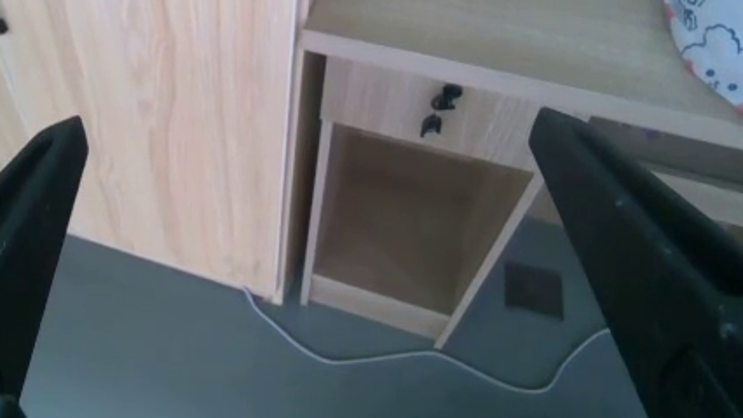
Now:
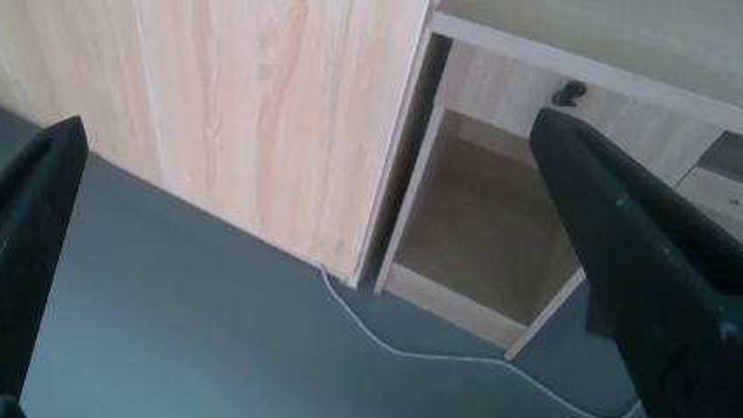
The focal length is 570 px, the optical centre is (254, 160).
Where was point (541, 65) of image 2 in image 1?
[416, 72]
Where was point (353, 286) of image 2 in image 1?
[278, 303]
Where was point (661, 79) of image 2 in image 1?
[528, 73]
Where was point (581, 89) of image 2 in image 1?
[457, 92]
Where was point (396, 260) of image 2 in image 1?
[316, 272]
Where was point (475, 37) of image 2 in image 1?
[347, 51]
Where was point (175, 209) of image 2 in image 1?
[84, 252]
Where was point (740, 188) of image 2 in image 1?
hidden
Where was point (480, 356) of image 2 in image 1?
[410, 351]
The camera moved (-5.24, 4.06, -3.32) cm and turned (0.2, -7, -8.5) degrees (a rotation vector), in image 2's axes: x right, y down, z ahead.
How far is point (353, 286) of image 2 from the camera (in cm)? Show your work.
Same point in image 1: (278, 303)
Lens distortion: small
With the camera's turn undone = (278, 303) rotated by (-0.2, 7, 8.5) degrees = (326, 314)
Shift in y = 314 − 286 = 28 px
Pixels from centre = 314 − 160 = 154 px
Depth = (focal length × move down − pixels from centre × move ahead) / shift = (570 × 4.06 − 154 × (-3.32)) / 28 = (2314.2 − (-511.28)) / 28 = 2825.48 / 28 = 100.9 cm
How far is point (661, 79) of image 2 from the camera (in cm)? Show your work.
Same point in image 1: (528, 73)
Lens distortion: small
With the camera's turn undone = (528, 73) rotated by (-0.2, 7, 8.5) degrees = (630, 119)
Shift in y = 119 − 79 = 40 px
Pixels from centre = 119 − 160 = -41 px
Depth = (focal length × move down − pixels from centre × move ahead) / shift = (570 × 4.06 − (-41) × (-3.32)) / 40 = (2314.2 − 136.12) / 40 = 2178.08 / 40 = 54.5 cm
